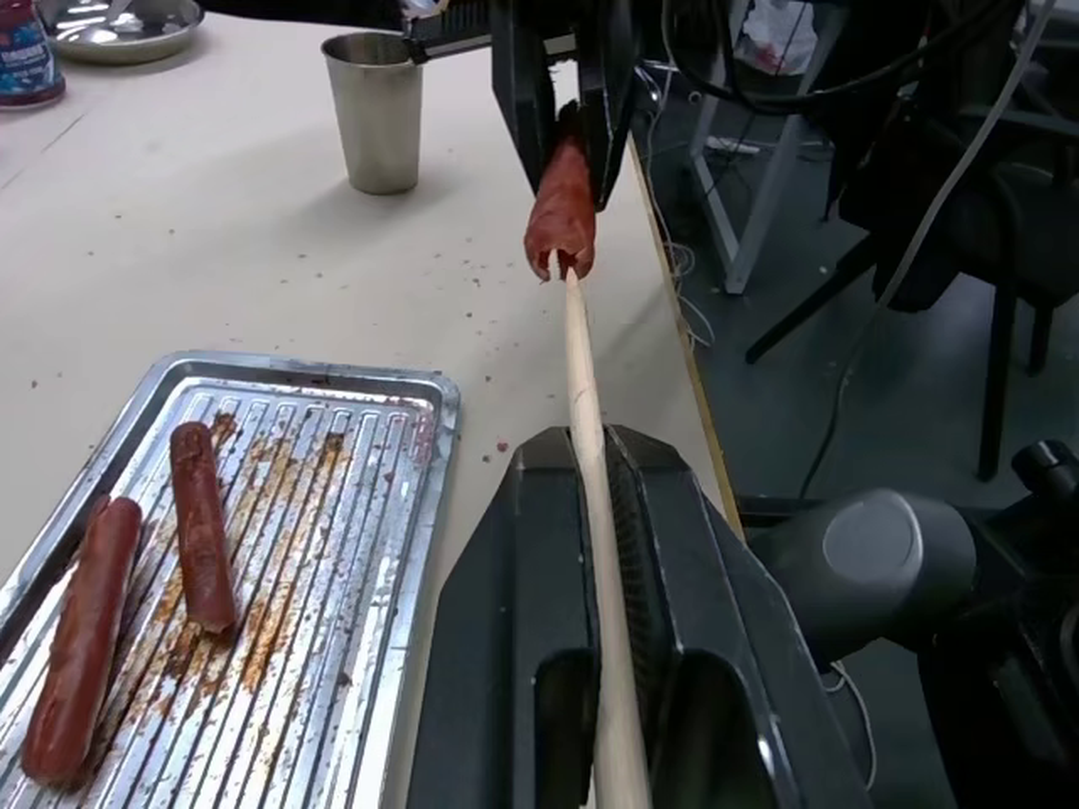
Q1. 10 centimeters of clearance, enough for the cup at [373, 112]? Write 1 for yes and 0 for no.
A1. 1

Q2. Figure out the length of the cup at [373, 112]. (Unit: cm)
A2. 10.5 centimeters

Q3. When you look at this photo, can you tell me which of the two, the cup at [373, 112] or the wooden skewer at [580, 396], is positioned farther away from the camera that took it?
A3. the cup

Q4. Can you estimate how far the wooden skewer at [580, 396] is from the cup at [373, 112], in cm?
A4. 36.6 centimeters

